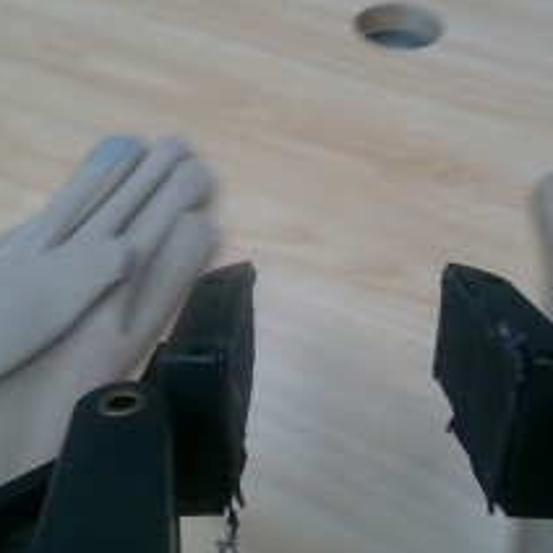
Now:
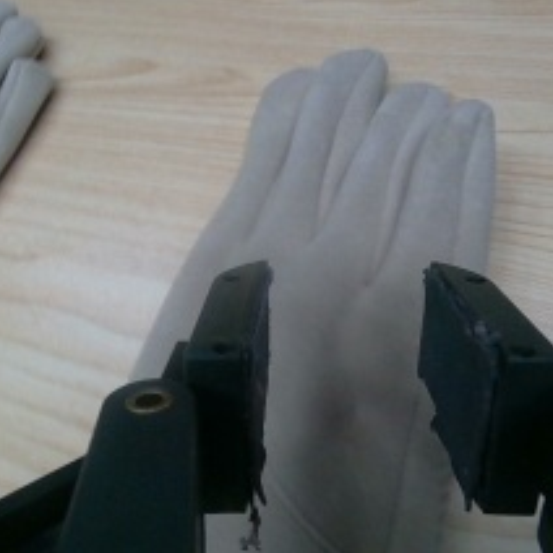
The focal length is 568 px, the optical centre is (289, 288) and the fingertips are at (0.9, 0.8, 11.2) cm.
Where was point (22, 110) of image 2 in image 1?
[186, 267]
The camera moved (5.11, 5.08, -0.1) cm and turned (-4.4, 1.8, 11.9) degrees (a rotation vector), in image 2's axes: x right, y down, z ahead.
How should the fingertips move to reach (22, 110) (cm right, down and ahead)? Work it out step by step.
In image 1: (186, 267)
Lens distortion: small
With the camera's turn undone = (186, 267) rotated by (4.4, -1.8, -11.9) degrees = (160, 247)
Shift in x = 160 - 22 = 138 px
Pixels from centre = 160 - 289 = -129 px
Depth = (focal length * move right - pixels from centre * move ahead) / shift = (568 * 5.11 - (-129) * (-0.1)) / 138 = (2902.48 - 12.9) / 138 = 2889.58 / 138 = 20.9 cm
Right of the camera = (x - centre x) * depth / focal length = (22 - 289) * 20.9 / 568 = -9.8 cm
Down from the camera = (y - centre y) * depth / focal length = (110 - 288) * 20.9 / 568 = -6.5 cm
From the fingertips = (right, down, depth) - fingertips = (-9.8, -6.5, 20.9) - (0.9, 0.8, 11.2) = (-10.7, -7.3, 9.7) cm
Between the fingers? no
